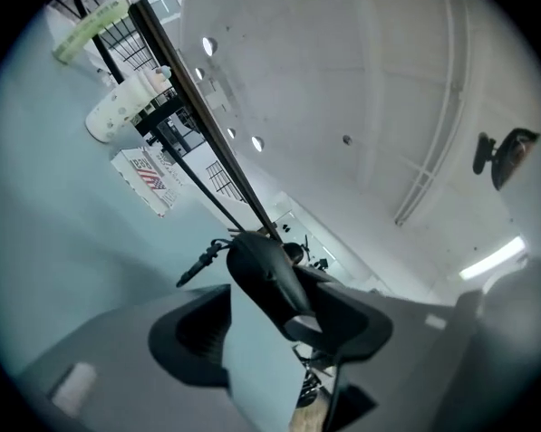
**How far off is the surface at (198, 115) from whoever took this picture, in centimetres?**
It's about 48.8 cm away.

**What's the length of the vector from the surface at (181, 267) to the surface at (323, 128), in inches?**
I get 154.7 in.

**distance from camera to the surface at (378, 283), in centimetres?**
Depth: 218.7 cm.

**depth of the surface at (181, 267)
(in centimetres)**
I'd estimate 24.4 cm.

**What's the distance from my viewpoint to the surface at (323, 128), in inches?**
Looks like 117.7 in.

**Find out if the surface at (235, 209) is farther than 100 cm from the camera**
yes

